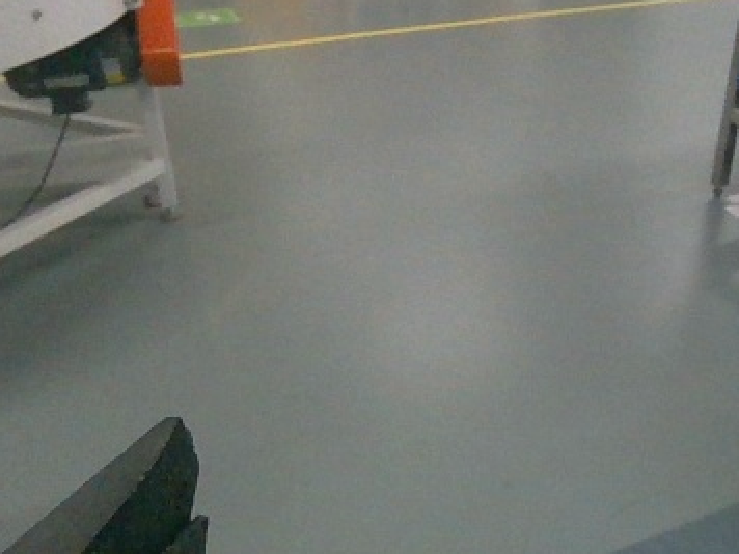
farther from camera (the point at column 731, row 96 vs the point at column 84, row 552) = the point at column 731, row 96
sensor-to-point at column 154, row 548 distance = 95 mm
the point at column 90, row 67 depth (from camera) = 2013 mm
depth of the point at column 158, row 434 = 95 mm
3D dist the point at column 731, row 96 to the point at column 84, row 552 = 2418 mm
